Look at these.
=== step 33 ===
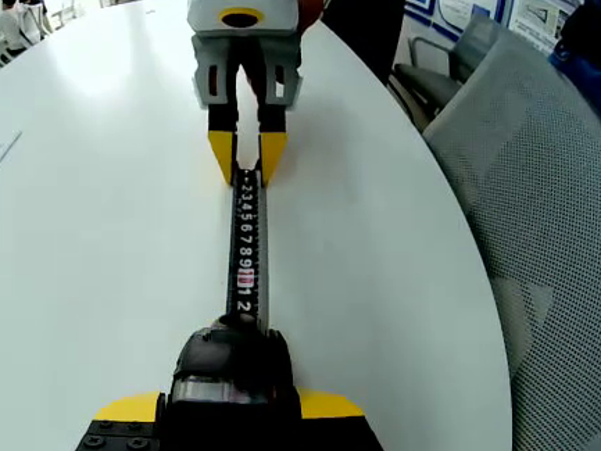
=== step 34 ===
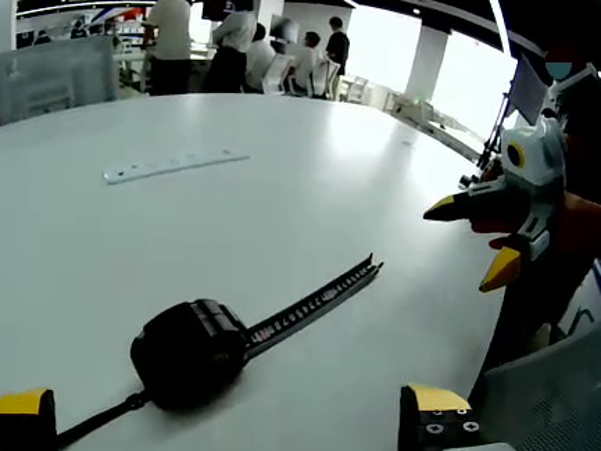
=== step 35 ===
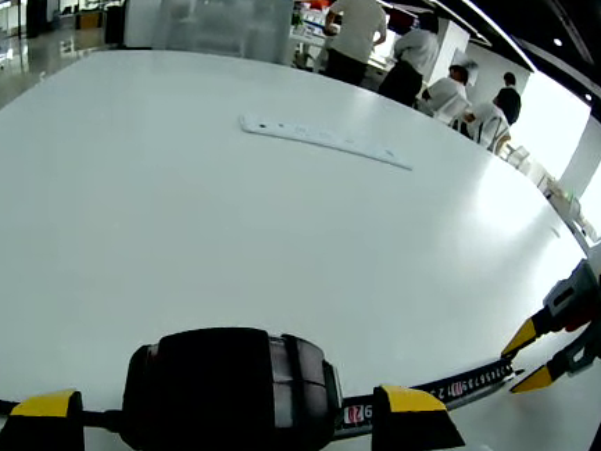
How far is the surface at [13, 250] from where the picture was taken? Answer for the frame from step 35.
around 5.5 inches
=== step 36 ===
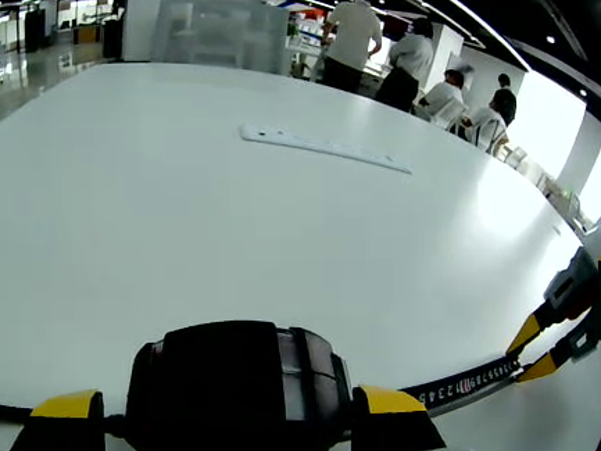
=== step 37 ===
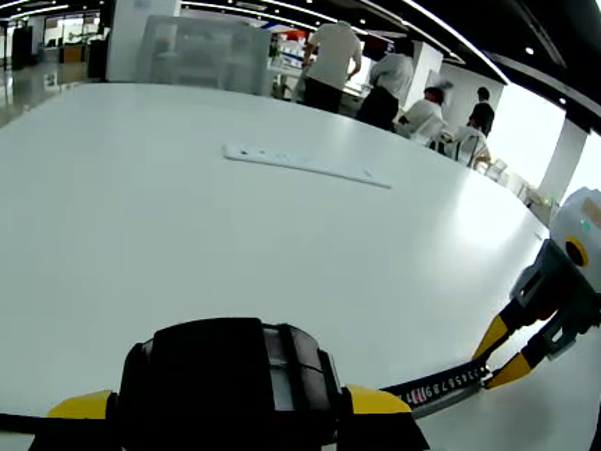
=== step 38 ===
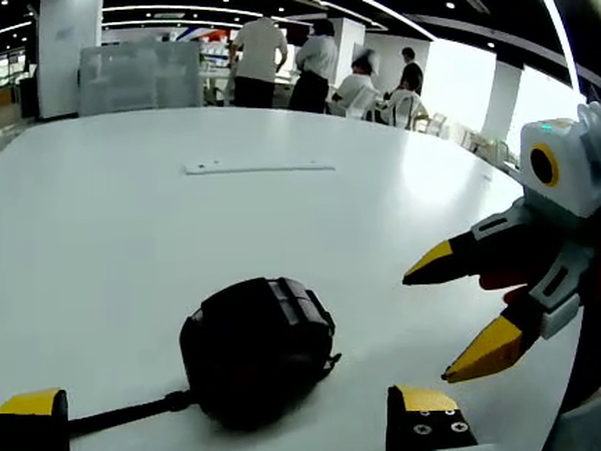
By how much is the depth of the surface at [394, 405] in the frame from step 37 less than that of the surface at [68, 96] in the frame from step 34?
24.8 inches
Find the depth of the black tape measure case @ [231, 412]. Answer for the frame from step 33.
around 3.0 inches
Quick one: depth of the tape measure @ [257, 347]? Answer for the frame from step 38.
around 4.9 inches
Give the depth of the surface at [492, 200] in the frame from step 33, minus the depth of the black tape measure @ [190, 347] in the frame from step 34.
4.7 inches
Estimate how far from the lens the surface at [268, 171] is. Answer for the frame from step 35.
around 12.1 inches
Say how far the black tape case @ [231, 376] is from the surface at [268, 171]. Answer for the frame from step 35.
around 10.2 inches
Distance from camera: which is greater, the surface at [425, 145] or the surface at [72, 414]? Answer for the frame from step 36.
the surface at [425, 145]
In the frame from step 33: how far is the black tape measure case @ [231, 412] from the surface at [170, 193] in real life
around 7.9 inches
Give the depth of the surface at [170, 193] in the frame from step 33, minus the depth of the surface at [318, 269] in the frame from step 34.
-5.3 inches
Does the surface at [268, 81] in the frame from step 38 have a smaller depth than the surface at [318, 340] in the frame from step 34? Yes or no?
no
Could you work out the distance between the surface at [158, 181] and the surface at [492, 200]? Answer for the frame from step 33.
around 13.6 inches
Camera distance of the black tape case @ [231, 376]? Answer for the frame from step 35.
around 2.7 inches
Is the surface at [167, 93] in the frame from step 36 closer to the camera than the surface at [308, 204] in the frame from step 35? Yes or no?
no
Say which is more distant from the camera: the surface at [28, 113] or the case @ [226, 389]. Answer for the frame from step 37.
the surface at [28, 113]
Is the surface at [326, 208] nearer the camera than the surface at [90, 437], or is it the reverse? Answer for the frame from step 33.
the surface at [90, 437]
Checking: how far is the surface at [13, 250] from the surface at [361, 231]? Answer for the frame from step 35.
around 12.0 inches
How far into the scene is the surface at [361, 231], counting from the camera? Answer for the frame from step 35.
around 11.1 inches
